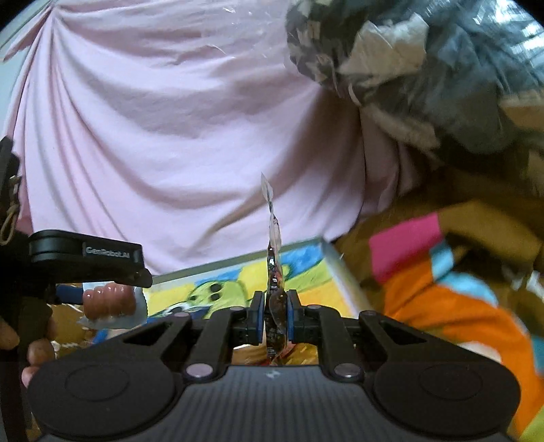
Estimate the extra distance from the camera to the spot at pixel <196, 254> compared with the crumpled grey plastic bag at pixel <408, 61>.
Options: 12.7cm | 24.5cm | 3.4cm | 6.6cm
24.5cm
